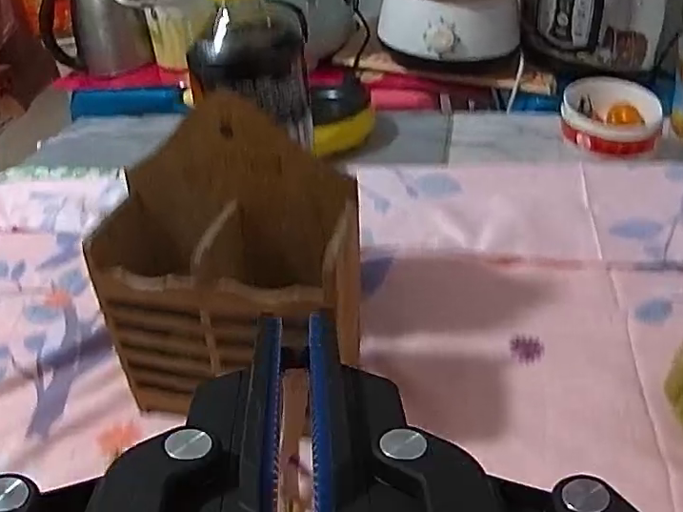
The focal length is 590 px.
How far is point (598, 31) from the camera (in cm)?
74.7
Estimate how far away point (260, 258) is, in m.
0.349
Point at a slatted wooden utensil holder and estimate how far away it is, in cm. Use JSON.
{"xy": [230, 226], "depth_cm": 32.7}
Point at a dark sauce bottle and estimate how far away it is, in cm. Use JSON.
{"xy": [251, 45], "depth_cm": 33.3}
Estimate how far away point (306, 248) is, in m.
0.338
